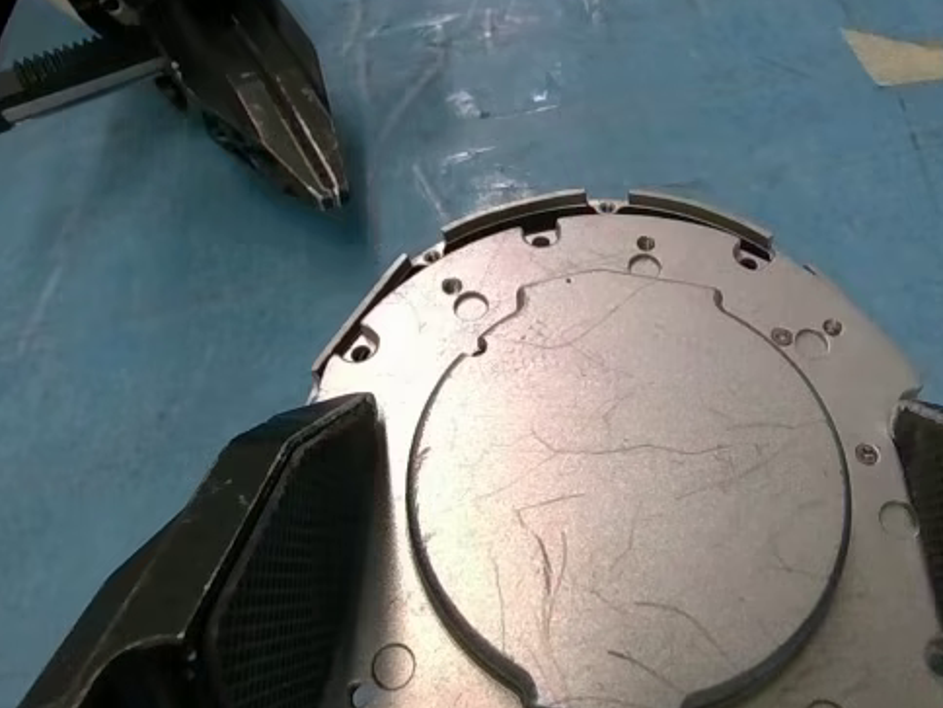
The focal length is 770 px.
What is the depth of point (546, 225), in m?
0.12
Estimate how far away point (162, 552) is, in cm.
6.3
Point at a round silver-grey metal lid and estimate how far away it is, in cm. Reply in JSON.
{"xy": [645, 586], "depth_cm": 8.4}
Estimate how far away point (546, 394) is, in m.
0.10
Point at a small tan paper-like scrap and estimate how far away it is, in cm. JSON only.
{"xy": [897, 63], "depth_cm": 21.1}
